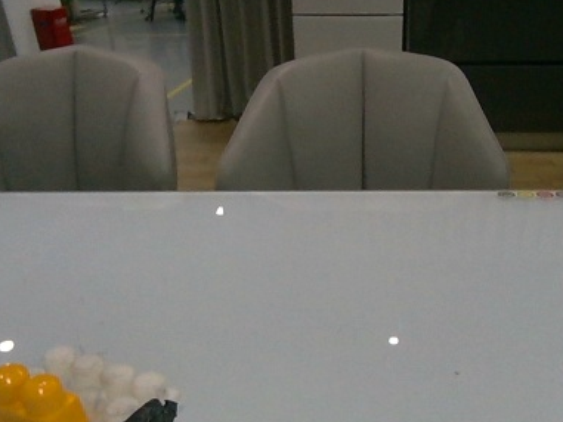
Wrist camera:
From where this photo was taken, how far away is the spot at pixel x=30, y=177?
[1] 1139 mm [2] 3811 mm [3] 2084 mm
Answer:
1
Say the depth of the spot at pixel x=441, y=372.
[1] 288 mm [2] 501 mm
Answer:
2
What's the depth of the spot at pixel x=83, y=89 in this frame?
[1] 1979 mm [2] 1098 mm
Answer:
2
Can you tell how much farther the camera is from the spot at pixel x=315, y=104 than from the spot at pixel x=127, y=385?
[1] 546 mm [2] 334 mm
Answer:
1
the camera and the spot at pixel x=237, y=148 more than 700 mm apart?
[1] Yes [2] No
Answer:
1
